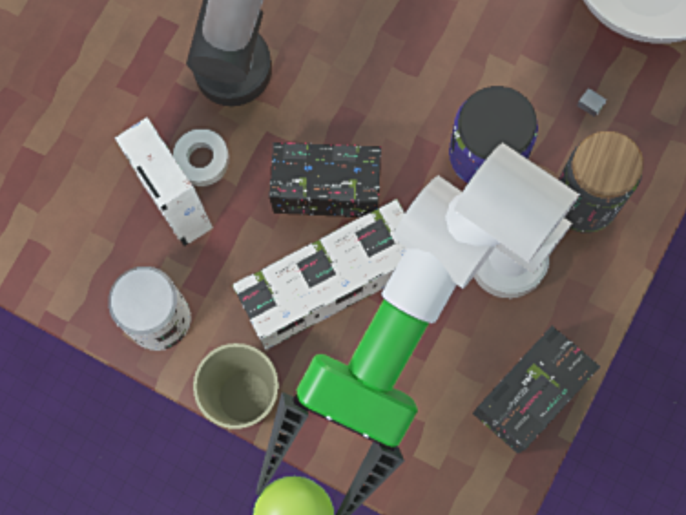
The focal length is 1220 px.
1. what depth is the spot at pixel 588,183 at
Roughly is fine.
1.3 m.
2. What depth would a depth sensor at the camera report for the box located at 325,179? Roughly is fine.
1.3 m.
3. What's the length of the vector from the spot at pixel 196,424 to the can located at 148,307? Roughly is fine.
0.8 m.
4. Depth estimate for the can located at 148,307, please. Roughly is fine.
1.3 m.
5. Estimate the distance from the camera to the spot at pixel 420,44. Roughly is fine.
1.4 m.
